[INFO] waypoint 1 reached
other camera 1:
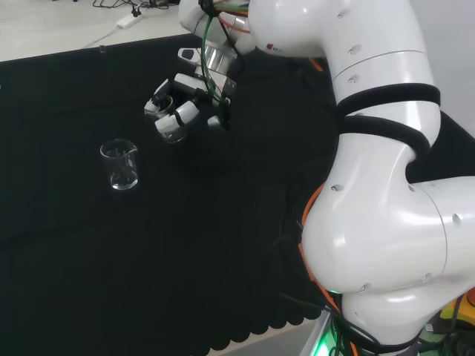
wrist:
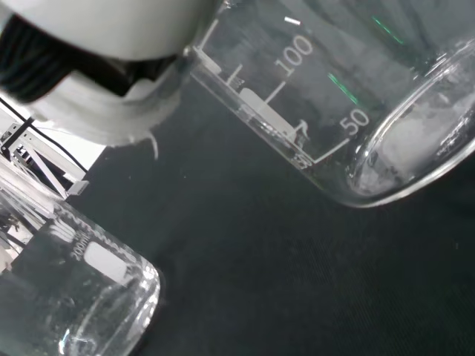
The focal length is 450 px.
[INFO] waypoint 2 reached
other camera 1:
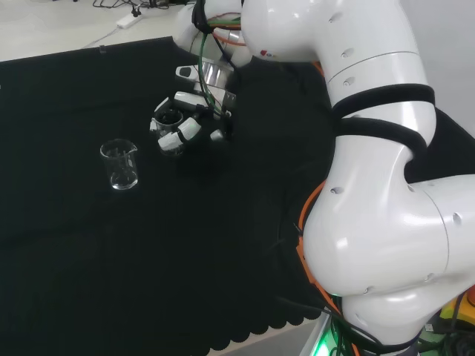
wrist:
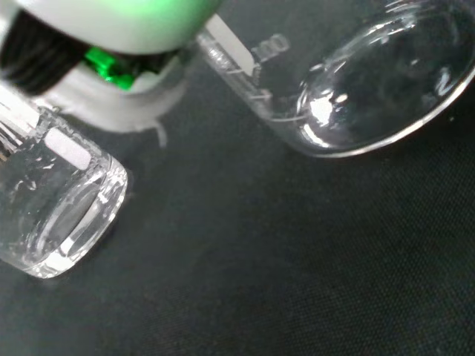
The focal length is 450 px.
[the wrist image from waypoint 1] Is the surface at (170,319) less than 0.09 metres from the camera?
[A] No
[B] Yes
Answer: [A]
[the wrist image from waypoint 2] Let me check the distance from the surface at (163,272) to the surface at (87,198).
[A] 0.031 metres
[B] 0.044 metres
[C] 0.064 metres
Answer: [C]
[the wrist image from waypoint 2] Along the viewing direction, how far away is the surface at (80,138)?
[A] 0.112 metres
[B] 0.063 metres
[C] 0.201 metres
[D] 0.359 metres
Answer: [C]
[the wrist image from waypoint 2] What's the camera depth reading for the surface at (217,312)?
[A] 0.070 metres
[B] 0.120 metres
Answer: [B]
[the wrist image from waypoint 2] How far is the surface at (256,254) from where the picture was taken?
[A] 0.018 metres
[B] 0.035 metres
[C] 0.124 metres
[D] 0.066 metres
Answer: [C]
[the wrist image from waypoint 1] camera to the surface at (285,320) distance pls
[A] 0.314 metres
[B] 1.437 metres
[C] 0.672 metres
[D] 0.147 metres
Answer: [D]
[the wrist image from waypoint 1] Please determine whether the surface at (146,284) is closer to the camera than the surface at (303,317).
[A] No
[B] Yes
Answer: [A]
